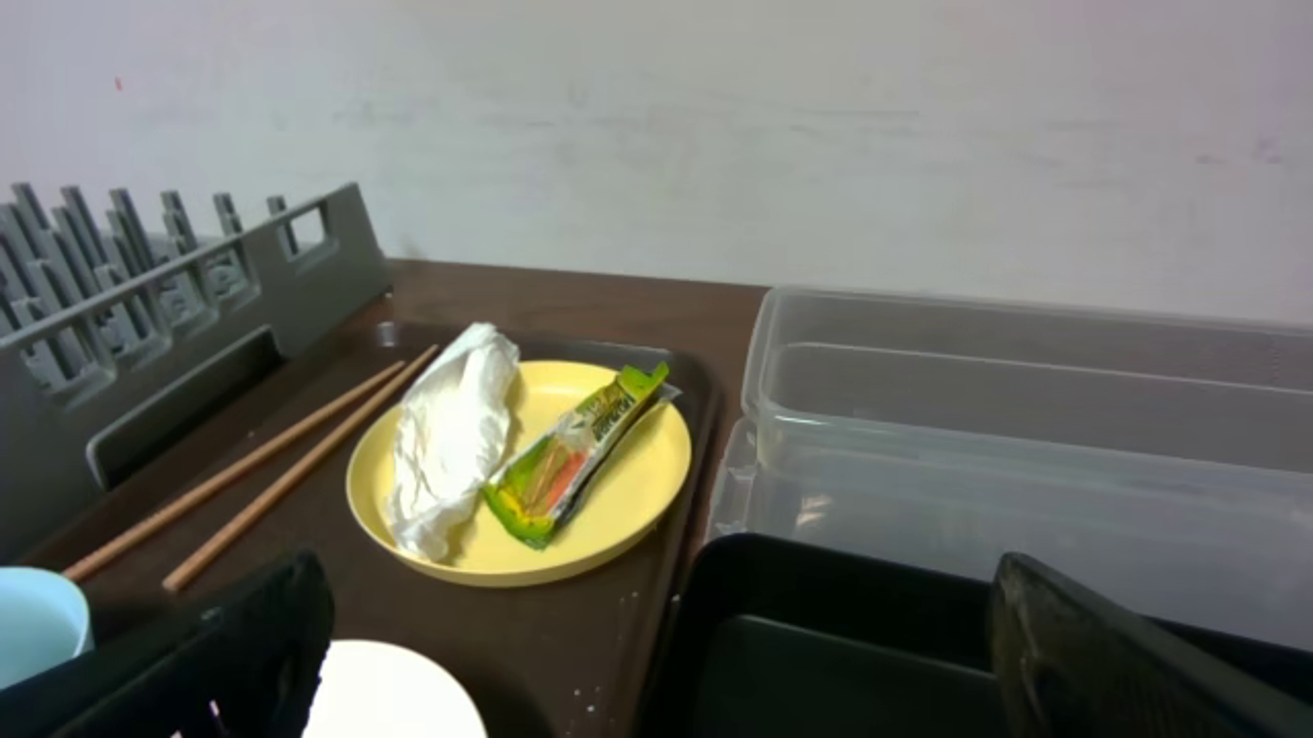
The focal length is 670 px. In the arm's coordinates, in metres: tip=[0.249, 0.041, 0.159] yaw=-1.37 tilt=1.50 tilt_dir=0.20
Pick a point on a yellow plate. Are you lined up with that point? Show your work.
Yellow plate: pixel (637, 484)
Going straight down, the gripper lands: below the image
Offset right in the image ≈ -0.015 m
Offset up in the image ≈ 0.226 m
Image right, in the arm's axes = (cos(yaw), sin(yaw)) = (cos(-1.37), sin(-1.37)) = (0.199, -0.980)
Image up, in the arm's axes = (-sin(yaw), cos(yaw)) = (0.980, 0.199)
Move = offset right × image right + offset up × image up = -0.015 × (0.199, -0.980) + 0.226 × (0.980, 0.199) = (0.218, 0.060) m
Goal = tip + move = (0.249, 0.041) + (0.218, 0.060) = (0.467, 0.101) m
Length of the move = √(0.218² + 0.060²) = 0.226 m
Lined up (within 0.02 m)? 0.226 ≥ 0.02, so no
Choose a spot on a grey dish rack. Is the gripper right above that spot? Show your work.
Grey dish rack: pixel (148, 318)
Going straight down, the gripper lands: below the image
Offset right in the image ≈ -0.304 m
Offset up in the image ≈ 0.292 m
Image right, in the arm's axes = (cos(yaw), sin(yaw)) = (cos(-1.37), sin(-1.37)) = (0.199, -0.980)
Image up, in the arm's axes = (-sin(yaw), cos(yaw)) = (0.980, 0.199)
Move = offset right × image right + offset up × image up = -0.304 × (0.199, -0.980) + 0.292 × (0.980, 0.199) = (0.226, 0.356) m
Goal = tip + move = (0.249, 0.041) + (0.226, 0.356) = (0.475, 0.397) m
Length of the move = √(0.226² + 0.356²) = 0.422 m
Lined up (within 0.02 m)? 0.422 ≥ 0.02, so no
